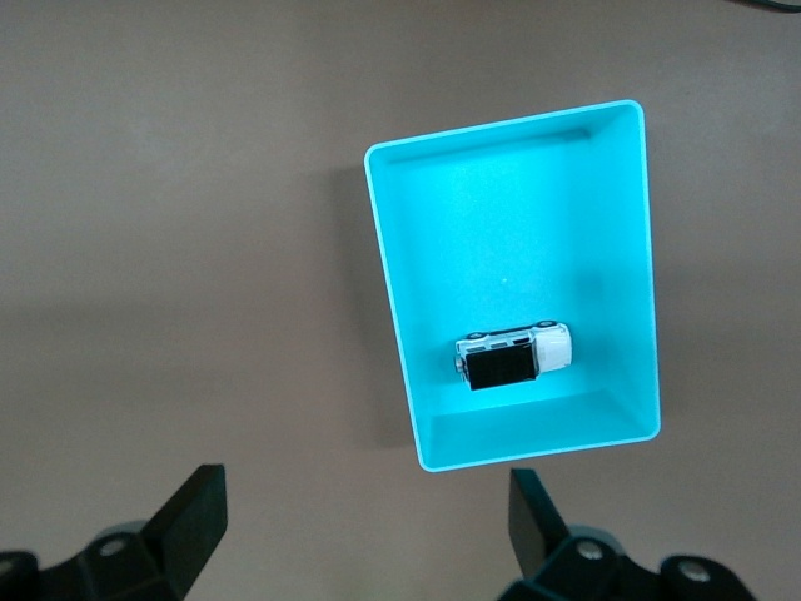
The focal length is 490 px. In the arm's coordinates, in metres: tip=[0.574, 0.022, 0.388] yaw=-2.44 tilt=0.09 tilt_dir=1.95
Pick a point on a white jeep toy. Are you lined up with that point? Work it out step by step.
White jeep toy: at (513, 354)
Where the gripper would land: (397, 304)
Error right in the picture ≈ 0.113 m
Error up in the picture ≈ -0.057 m
Picture right, in the arm's axes = (cos(yaw), sin(yaw)) = (cos(-2.44), sin(-2.44)) = (-0.764, -0.645)
Picture up, in the arm's axes = (-sin(yaw), cos(yaw)) = (0.645, -0.764)
Move = error right × picture right + error up × picture up = 0.113 × (-0.764, -0.645) + (-0.057) × (0.645, -0.764) = (-0.123, -0.029) m
New position = tip + move = (0.574, 0.022) + (-0.123, -0.029) = (0.451, -0.007) m
Length of the move = √((-0.123)² + (-0.029)²) = 0.126 m
Lined up (within 0.02 m)? 0.126 ≥ 0.02, so no
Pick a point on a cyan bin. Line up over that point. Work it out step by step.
Cyan bin: at (501, 226)
Where the gripper would land: (397, 304)
Error right in the picture ≈ 0.109 m
Error up in the picture ≈ 0.066 m
Picture right, in the arm's axes = (cos(yaw), sin(yaw)) = (cos(-2.44), sin(-2.44)) = (-0.764, -0.645)
Picture up, in the arm's axes = (-sin(yaw), cos(yaw)) = (0.645, -0.764)
Move = error right × picture right + error up × picture up = 0.109 × (-0.764, -0.645) + 0.066 × (0.645, -0.764) = (-0.041, -0.121) m
New position = tip + move = (0.574, 0.022) + (-0.041, -0.121) = (0.533, -0.099) m
Length of the move = √((-0.041)² + (-0.121)²) = 0.128 m
Lined up already (within 0.02 m)? 0.128 ≥ 0.02, so no
